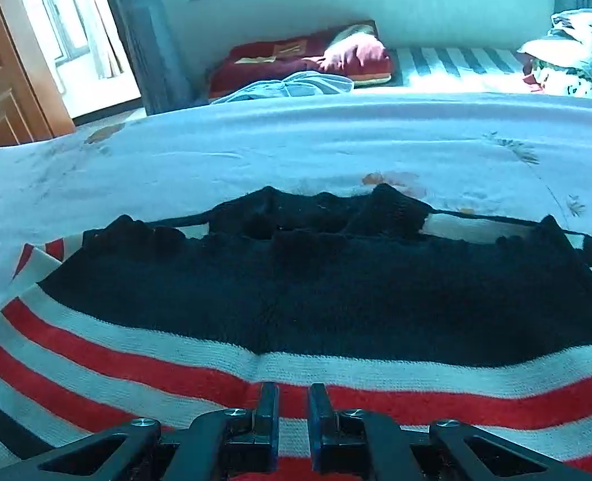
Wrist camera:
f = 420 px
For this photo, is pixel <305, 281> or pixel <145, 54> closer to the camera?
pixel <305, 281>
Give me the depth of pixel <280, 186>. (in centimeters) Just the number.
34.9
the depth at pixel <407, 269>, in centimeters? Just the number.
23.5
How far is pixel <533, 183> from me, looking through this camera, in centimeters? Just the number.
29.4
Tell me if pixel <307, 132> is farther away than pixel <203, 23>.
no
